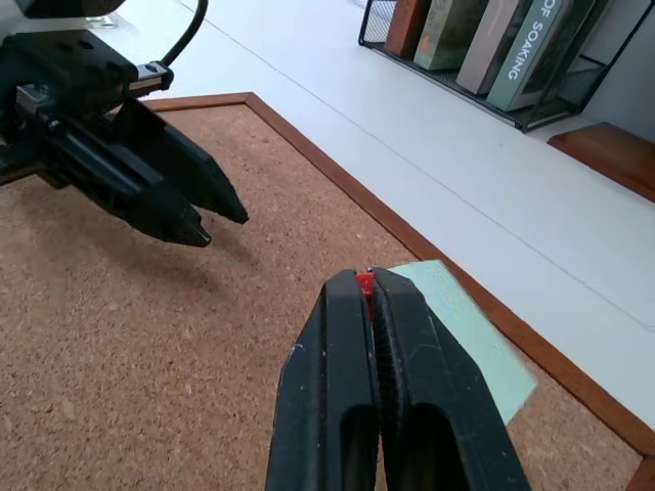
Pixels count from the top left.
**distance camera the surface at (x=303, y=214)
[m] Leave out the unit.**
0.254

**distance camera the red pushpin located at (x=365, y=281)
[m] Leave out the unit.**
0.093

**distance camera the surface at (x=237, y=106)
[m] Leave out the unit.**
0.353

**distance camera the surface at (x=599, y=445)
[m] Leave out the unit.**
0.175

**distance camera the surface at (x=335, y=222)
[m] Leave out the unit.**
0.255

